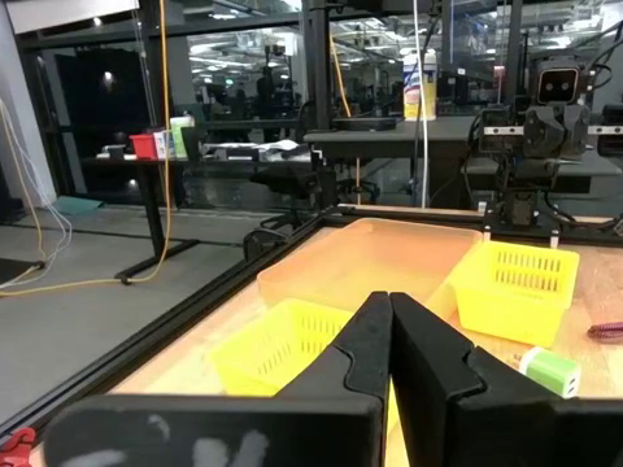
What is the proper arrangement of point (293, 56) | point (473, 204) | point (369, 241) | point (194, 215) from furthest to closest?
point (194, 215), point (293, 56), point (473, 204), point (369, 241)

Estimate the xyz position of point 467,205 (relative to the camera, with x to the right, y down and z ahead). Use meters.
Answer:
(0.411, -0.073, 1.071)

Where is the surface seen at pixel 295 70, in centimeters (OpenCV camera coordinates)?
(-12.9, -137.4, 358.0)

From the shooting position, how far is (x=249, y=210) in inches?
153.83

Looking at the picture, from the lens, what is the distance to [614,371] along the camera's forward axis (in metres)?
0.350

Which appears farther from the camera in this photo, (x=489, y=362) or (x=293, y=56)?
(x=293, y=56)

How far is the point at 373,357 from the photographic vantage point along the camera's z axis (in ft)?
0.225

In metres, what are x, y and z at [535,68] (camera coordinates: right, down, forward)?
(0.292, -0.217, 0.523)

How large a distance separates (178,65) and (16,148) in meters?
1.827

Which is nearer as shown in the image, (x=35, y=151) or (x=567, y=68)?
(x=567, y=68)

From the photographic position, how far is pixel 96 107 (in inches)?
165.37

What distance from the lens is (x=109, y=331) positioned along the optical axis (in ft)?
7.379

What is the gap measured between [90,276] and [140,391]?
2934 millimetres

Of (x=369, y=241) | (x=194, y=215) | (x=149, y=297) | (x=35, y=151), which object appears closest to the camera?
(x=369, y=241)

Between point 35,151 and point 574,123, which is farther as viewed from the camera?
point 35,151

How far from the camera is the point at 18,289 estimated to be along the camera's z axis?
2887 mm

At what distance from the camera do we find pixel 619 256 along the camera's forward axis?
0.588 metres

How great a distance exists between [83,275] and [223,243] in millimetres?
981

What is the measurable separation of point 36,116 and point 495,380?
17.430 ft

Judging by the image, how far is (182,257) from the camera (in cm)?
323.3

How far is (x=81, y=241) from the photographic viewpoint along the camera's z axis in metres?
3.769

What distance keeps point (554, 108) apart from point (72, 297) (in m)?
2.887

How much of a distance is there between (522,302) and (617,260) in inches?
12.57
